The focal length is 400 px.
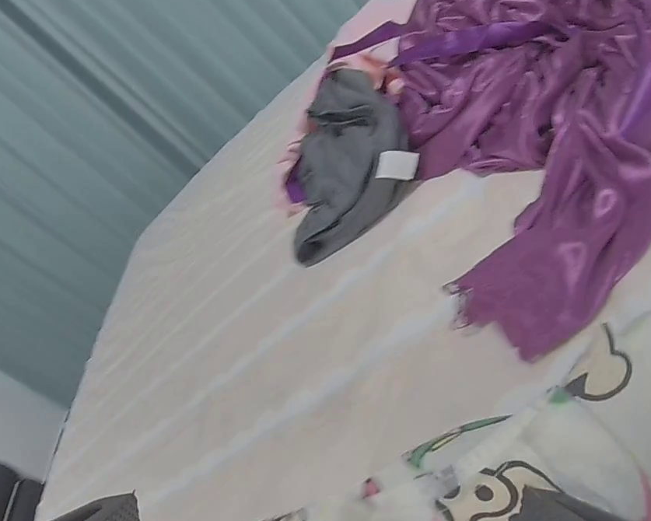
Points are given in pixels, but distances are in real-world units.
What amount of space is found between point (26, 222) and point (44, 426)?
1131 mm

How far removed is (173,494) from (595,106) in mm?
379

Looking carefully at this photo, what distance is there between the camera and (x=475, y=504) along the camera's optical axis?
133 mm

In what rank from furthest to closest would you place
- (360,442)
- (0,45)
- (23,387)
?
(23,387) > (0,45) > (360,442)

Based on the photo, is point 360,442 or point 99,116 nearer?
point 360,442

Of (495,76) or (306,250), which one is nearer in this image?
(495,76)

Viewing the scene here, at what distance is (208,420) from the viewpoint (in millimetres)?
298

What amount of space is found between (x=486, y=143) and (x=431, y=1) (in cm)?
14.5

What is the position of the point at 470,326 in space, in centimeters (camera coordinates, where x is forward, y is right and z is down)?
(19.5, 7.4, 3.3)

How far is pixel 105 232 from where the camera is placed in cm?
160.9

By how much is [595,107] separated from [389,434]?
0.20m

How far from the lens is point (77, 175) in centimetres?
146.3

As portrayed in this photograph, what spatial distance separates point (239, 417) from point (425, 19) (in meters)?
0.34

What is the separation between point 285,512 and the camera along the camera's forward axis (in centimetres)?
19.0

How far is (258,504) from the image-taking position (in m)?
0.21

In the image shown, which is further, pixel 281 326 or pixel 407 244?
pixel 281 326

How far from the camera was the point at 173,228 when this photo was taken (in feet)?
3.07

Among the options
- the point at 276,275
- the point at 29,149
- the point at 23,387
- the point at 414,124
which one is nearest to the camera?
the point at 414,124

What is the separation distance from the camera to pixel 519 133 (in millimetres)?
235

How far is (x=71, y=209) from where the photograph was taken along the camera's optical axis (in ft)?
4.99

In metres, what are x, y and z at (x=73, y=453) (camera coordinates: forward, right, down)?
(0.488, -0.372, 0.277)

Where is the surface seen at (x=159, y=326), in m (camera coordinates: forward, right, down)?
(0.535, -0.233, 0.091)

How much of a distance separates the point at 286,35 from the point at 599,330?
151.5 centimetres
